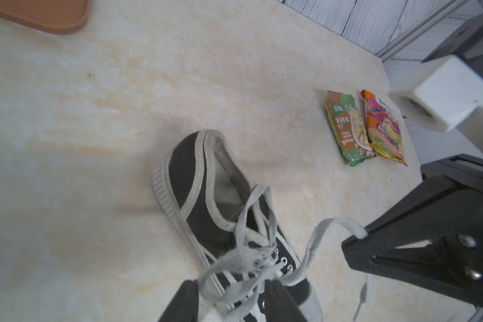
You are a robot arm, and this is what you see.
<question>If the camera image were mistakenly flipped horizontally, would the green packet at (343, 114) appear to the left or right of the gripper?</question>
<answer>left</answer>
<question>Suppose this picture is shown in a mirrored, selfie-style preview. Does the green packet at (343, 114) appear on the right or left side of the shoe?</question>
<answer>left</answer>
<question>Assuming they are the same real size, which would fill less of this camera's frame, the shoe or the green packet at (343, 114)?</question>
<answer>the green packet</answer>
